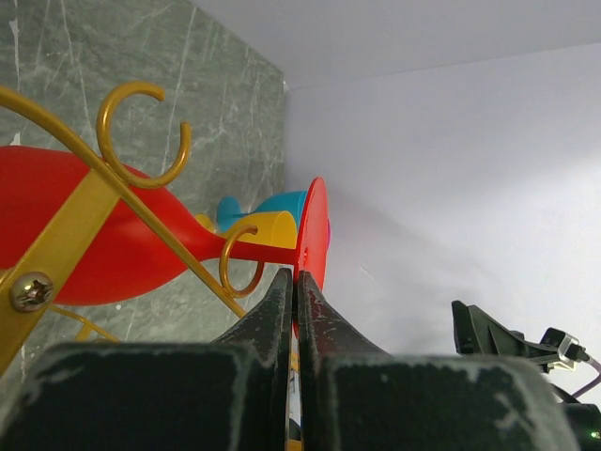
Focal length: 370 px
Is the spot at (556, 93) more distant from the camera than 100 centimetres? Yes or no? No.
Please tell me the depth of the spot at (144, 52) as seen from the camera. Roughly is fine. 52 centimetres.
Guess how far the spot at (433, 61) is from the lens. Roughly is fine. 78 centimetres.
